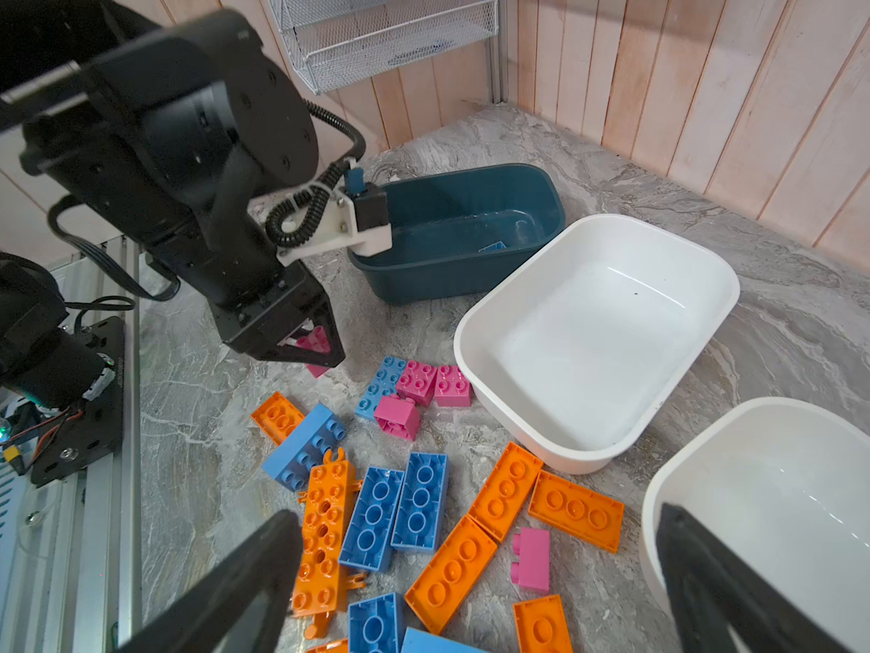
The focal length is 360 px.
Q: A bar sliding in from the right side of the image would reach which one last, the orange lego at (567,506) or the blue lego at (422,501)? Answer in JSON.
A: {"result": "the blue lego"}
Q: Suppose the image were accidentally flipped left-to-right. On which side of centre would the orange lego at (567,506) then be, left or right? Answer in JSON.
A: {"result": "left"}
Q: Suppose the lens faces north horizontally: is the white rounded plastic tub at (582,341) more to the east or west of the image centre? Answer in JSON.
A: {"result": "east"}
